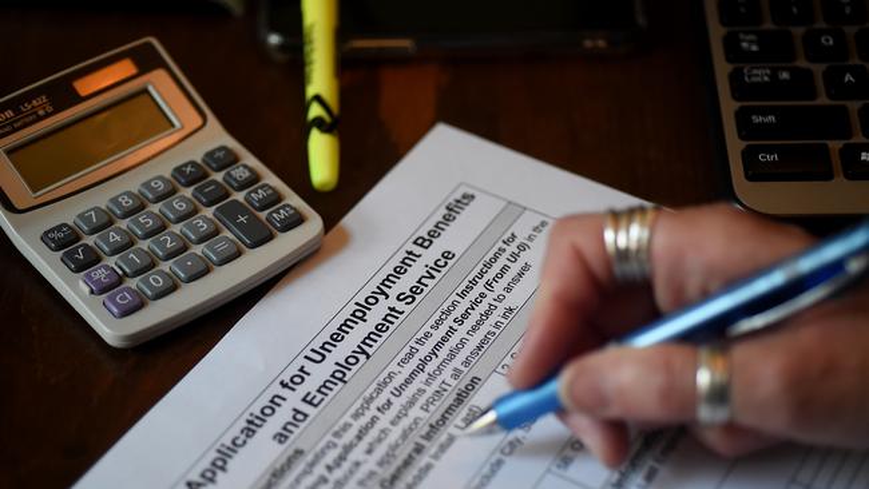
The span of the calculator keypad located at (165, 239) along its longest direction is 7.1 cm.
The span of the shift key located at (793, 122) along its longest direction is 3.8 cm.
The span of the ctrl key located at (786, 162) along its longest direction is 2.9 cm.
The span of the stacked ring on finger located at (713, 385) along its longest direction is 2.1 cm.
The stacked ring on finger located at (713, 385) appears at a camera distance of 40.3 cm.
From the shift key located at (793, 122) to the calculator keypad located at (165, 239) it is 21.1 cm.
